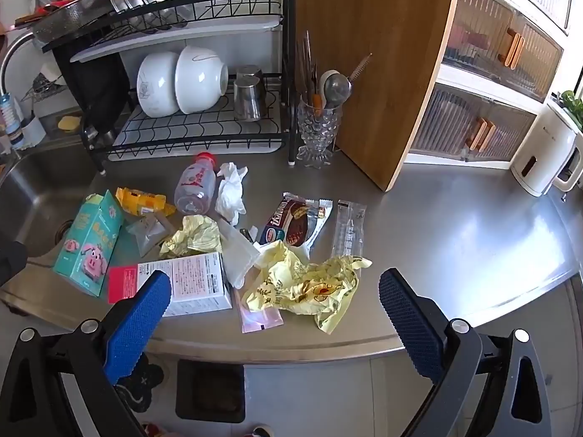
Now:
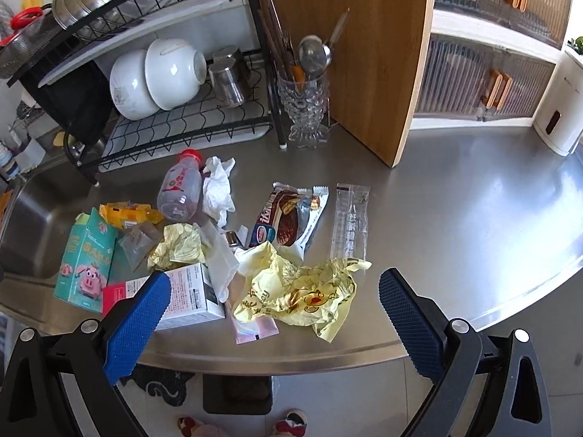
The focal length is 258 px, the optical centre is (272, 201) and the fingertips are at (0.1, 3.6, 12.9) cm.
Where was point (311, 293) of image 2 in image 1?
[321, 284]
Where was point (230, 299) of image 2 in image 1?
[243, 288]
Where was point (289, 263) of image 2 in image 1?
[299, 259]
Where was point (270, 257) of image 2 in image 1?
[284, 252]
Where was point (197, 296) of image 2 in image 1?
[215, 281]
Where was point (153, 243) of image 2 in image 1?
[166, 232]
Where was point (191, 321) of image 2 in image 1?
[202, 308]
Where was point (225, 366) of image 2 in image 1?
[226, 354]
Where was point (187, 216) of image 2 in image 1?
[201, 212]
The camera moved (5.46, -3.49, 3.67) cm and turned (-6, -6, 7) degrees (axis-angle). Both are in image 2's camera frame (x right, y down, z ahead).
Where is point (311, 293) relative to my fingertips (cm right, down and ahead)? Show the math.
In image 1: (321, 284)
Lens distortion: small
Without the rotation = (321, 284) rotated by (6, 6, -7) degrees = (356, 249)
Parallax in x = 356 - 311 = 45 px
Pixels from centre = 356 - 272 = 84 px
Depth = (focal length * move right - pixels from centre * move ahead) / parallax = (258 * 5.46 - 84 * 3.67) / 45 = (1408.68 - 308.28) / 45 = 1100.4 / 45 = 24.5 cm
Right of the camera ≈ 3.9 cm
Down from the camera ≈ 9.1 cm
From the fingertips = (right, down, depth) - fingertips = (3.9, 9.1, 24.5) - (0.1, 3.6, 12.9) = (3.8, 5.5, 11.6) cm
Is that point where the fingertips would close? no
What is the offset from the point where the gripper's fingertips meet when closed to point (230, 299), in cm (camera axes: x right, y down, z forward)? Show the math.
In image 1: (243, 288)
Lens distortion: small
Without the rotation = (243, 288) rotated by (6, 6, -7) degrees = (279, 260)
Parallax in x = 279 - 230 = 49 px
Pixels from centre = 279 - 272 = 7 px
Depth = (focal length * move right - pixels from centre * move ahead) / parallax = (258 * 5.46 - 7 * 3.67) / 49 = (1408.68 - 25.69) / 49 = 1382.99 / 49 = 28.2 cm
Right of the camera ≈ -4.9 cm
Down from the camera ≈ 11.4 cm
From the fingertips = (right, down, depth) - fingertips = (-4.9, 11.4, 28.2) - (0.1, 3.6, 12.9) = (-5.0, 7.8, 15.3) cm
Is that point where the fingertips would close? no
